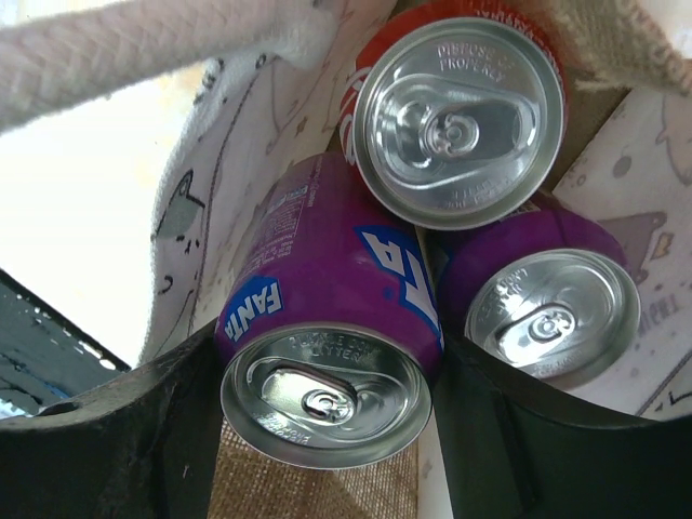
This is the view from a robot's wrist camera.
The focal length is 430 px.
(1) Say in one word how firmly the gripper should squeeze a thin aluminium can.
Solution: Gently
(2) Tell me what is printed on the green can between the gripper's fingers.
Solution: The can is purple; it says Fanta.
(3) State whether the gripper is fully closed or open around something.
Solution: Open, around a can.
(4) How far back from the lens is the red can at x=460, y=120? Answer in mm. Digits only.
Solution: 108
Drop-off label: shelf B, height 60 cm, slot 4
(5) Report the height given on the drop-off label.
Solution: The label gives a height of 60 cm.
